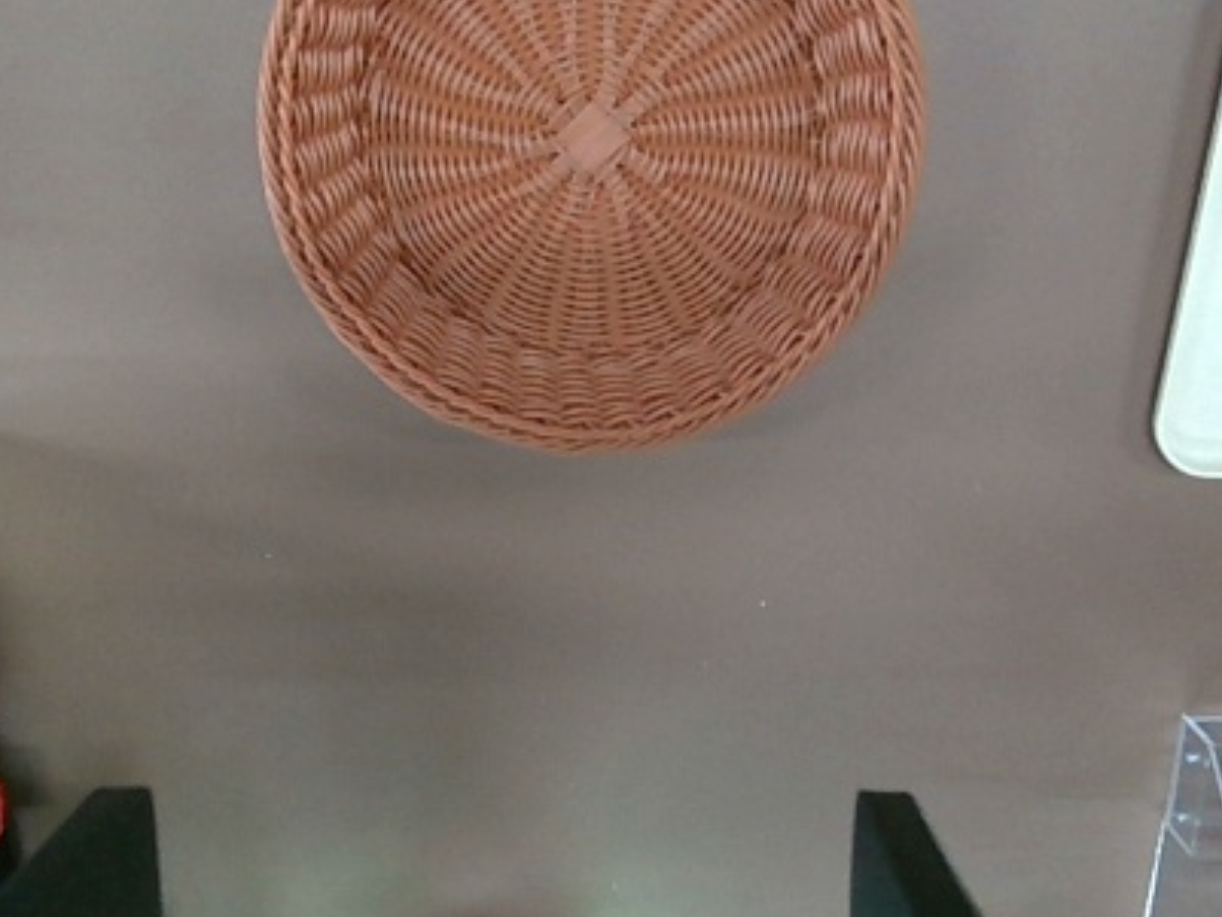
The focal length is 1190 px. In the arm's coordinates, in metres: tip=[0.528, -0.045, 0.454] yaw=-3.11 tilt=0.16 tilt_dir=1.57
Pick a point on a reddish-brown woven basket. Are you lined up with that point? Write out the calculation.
Reddish-brown woven basket: pixel (589, 123)
Spot straight below the gripper: (574, 252)
Gap right in the picture ~ 0.009 m
Gap up in the picture ~ 0.062 m
Picture right, in the arm's axes = (cos(yaw), sin(yaw)) = (cos(-3.11), sin(-3.11)) = (-1.000, -0.032)
Picture up, in the arm's axes = (-sin(yaw), cos(yaw)) = (0.032, -1.000)
Move = gap right * picture right + gap up * picture up = 0.009 * (-1.000, -0.032) + 0.062 * (0.032, -1.000) = (-0.007, -0.062) m
Goal = tip + move = (0.528, -0.045) + (-0.007, -0.062) = (0.521, -0.107) m
Distance to move = sqrt((-0.007)**2 + (-0.062)**2) = 0.062 m
Lined up (within 0.02 m)? 0.062 >= 0.02, so no
